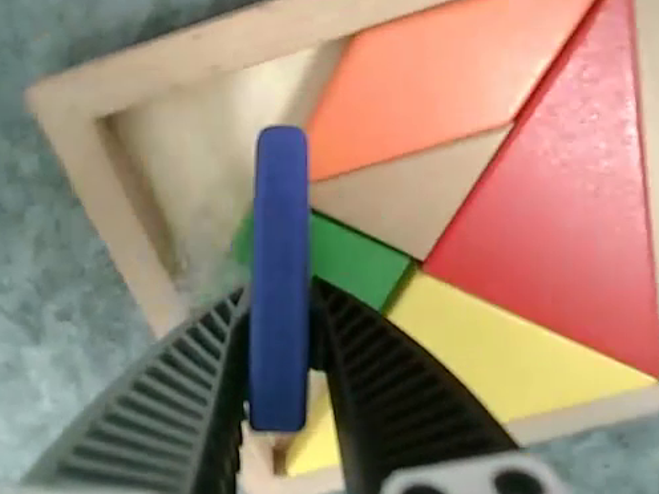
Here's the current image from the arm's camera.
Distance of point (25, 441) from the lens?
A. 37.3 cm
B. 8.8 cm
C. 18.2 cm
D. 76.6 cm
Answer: C. 18.2 cm
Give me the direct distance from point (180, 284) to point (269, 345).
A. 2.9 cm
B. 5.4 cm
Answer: B. 5.4 cm
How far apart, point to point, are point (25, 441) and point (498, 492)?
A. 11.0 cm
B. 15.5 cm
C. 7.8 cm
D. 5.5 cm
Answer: B. 15.5 cm
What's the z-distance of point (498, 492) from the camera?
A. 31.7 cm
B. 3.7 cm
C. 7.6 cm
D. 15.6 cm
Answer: C. 7.6 cm
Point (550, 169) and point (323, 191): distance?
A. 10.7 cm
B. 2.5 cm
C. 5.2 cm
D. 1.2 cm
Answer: C. 5.2 cm
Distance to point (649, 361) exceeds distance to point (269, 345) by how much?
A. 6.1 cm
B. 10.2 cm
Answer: A. 6.1 cm
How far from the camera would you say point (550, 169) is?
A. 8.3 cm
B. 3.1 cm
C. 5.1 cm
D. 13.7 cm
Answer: D. 13.7 cm
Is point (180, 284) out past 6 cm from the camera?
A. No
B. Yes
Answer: B. Yes
